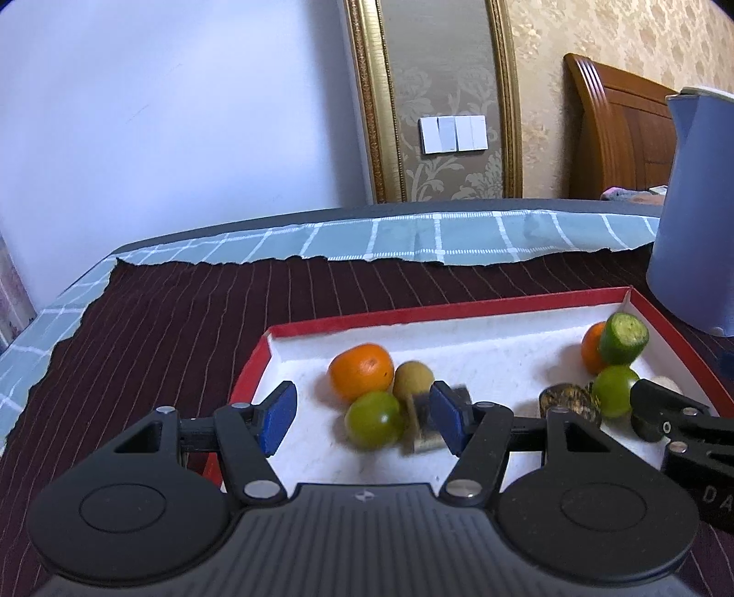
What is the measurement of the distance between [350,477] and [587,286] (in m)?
0.290

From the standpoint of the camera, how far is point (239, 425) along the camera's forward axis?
0.089 m

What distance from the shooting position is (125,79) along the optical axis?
596mm

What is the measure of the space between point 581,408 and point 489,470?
0.454ft

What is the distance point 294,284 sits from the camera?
379 mm

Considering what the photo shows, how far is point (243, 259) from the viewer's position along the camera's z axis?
0.472m

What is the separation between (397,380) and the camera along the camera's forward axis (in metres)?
0.205

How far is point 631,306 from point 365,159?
0.676 m

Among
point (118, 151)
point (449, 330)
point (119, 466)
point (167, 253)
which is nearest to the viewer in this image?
point (119, 466)

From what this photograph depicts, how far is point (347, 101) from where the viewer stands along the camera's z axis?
0.742 metres

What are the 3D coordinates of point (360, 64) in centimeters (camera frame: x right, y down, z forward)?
(-0.7, -52.2, 61.7)

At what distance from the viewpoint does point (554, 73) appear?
71.4 cm

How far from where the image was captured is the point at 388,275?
1.205 feet

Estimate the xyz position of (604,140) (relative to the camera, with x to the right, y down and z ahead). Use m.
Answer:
(0.683, -0.464, 0.711)

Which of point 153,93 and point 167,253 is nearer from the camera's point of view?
point 167,253

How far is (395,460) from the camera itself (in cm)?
18.5

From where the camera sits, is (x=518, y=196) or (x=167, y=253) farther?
(x=518, y=196)

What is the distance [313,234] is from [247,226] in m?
0.175

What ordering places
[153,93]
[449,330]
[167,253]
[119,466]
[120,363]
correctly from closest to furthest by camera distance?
1. [119,466]
2. [449,330]
3. [120,363]
4. [167,253]
5. [153,93]

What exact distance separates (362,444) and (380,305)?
0.513ft

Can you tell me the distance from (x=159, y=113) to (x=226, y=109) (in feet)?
0.625

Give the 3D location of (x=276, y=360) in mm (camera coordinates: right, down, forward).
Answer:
(-67, 43, 256)

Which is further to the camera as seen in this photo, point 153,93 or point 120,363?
point 153,93
